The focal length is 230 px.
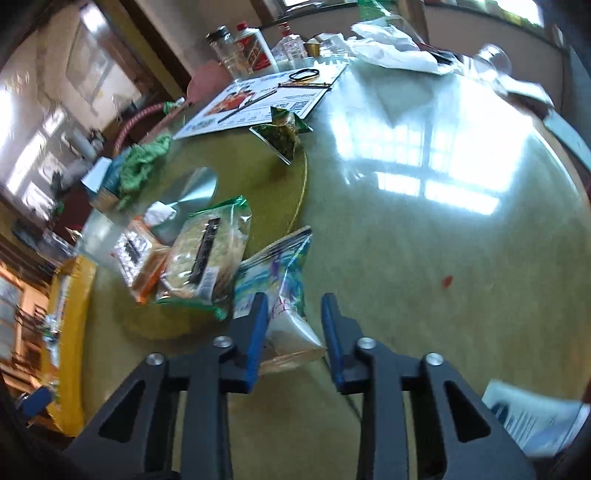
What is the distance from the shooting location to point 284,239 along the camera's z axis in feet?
0.486

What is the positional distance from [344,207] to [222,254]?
0.106 meters

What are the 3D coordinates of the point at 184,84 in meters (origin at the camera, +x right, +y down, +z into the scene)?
(-0.845, -1.236, 1.282)

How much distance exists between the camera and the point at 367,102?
242 millimetres

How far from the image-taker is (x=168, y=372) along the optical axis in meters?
0.063

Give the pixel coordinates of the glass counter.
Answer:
(424, 258)

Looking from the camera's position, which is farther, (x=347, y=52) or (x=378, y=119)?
(x=347, y=52)

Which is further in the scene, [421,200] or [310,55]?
[310,55]

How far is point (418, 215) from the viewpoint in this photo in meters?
0.161

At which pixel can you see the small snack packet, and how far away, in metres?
(280, 291), 0.119 metres

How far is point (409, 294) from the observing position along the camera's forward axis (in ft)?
0.461

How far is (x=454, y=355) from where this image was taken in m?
0.109

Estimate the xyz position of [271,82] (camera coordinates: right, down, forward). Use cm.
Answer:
(-4.4, -32.5, 37.3)

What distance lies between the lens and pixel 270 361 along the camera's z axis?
0.355ft

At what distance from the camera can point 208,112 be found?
15.99 inches

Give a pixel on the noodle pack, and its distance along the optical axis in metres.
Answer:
(207,254), 0.168 metres

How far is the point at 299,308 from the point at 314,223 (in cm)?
8.9

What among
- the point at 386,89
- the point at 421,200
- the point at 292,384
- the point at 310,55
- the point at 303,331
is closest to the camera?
the point at 303,331

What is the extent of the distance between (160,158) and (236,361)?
1.466ft

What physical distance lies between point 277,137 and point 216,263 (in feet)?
0.436
